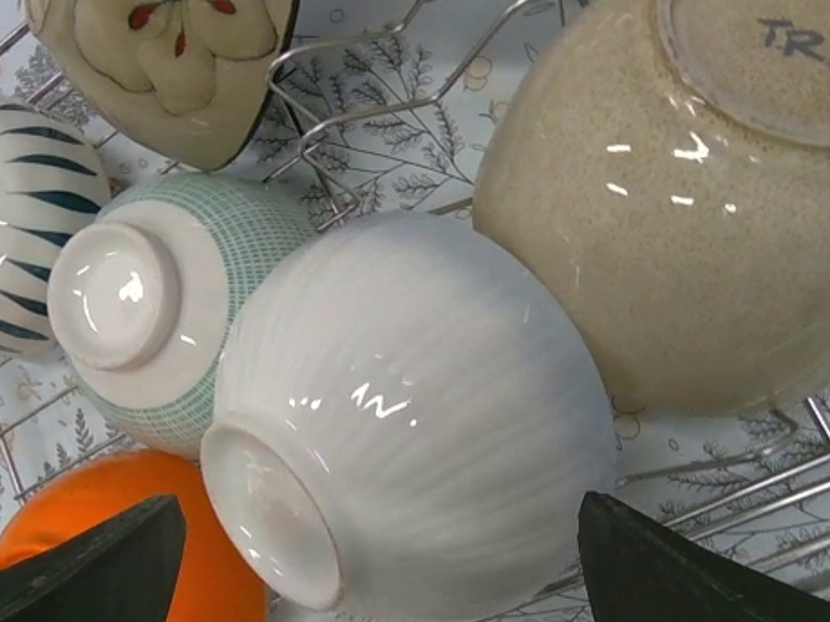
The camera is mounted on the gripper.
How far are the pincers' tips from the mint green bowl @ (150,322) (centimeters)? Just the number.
11.4

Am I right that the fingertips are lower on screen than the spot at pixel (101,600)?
no

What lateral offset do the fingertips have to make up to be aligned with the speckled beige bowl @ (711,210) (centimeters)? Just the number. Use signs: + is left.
-6.5

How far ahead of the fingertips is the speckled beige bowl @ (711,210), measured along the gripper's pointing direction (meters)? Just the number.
0.039

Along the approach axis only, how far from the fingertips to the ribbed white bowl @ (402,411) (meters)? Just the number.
0.017

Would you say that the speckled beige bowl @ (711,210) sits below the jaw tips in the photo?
no

